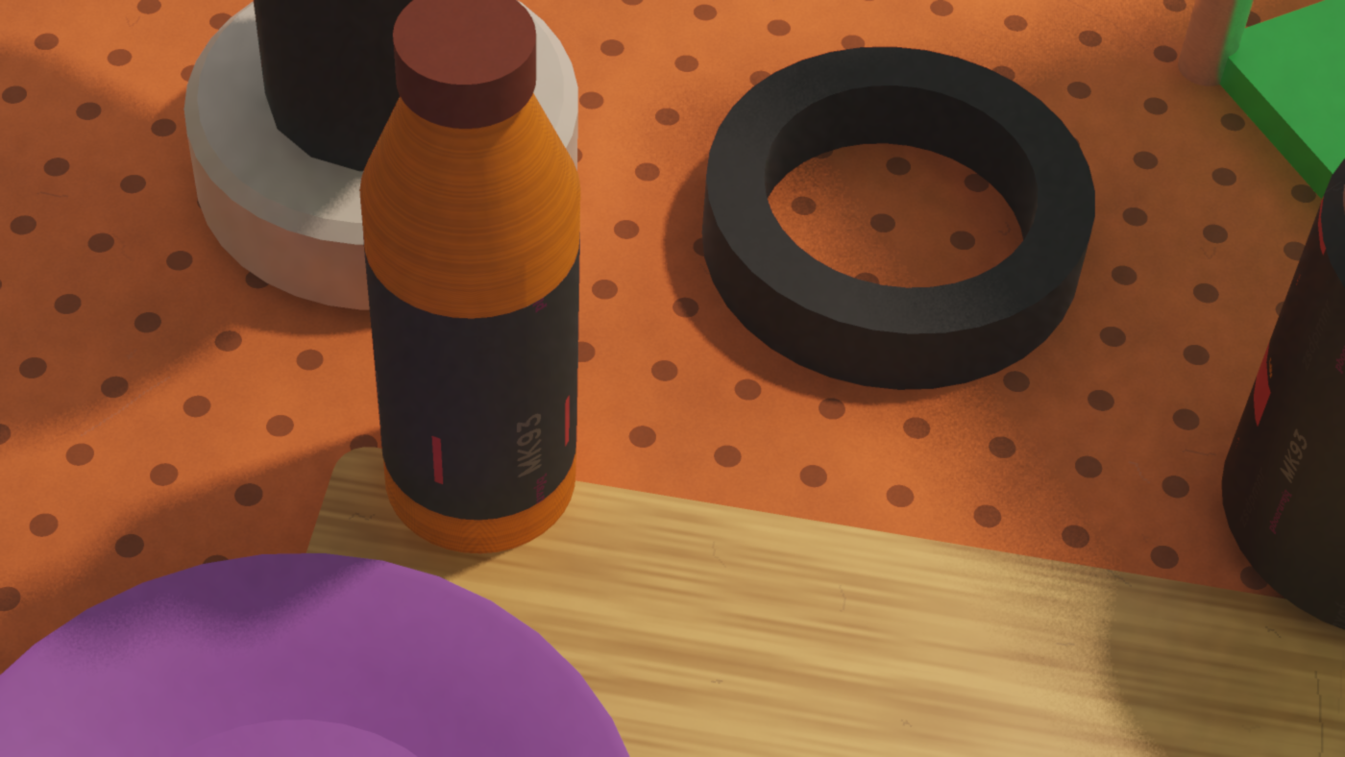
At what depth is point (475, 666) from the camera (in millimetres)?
578

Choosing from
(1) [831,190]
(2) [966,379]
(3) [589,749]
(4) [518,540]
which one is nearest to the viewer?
(3) [589,749]

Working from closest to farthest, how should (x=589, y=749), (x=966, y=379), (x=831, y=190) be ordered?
(x=589, y=749)
(x=966, y=379)
(x=831, y=190)

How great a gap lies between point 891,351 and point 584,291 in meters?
0.089

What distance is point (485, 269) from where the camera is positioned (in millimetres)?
531

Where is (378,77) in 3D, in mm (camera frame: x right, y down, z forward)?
(-76, -77, 624)

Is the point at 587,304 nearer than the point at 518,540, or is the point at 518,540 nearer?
the point at 518,540

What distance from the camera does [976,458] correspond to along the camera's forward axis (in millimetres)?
643

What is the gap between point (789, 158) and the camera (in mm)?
699

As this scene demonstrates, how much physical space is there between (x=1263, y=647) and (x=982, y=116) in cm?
17.5

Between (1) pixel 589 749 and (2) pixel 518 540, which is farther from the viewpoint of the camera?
(2) pixel 518 540

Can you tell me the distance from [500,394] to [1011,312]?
6.01 inches

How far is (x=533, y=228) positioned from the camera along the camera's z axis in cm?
53.1

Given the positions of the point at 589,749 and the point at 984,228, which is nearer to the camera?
the point at 589,749

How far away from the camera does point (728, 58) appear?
2.404ft

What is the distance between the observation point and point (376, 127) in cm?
63.8

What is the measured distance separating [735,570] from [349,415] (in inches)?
4.41

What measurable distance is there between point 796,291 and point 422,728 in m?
0.156

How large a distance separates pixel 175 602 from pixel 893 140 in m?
0.257

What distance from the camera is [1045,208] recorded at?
0.667 m

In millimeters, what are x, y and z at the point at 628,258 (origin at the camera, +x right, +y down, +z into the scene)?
(-12, -34, 681)

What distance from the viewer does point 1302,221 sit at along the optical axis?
2.299 feet

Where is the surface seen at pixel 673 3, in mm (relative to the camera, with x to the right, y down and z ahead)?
(0, -116, 747)
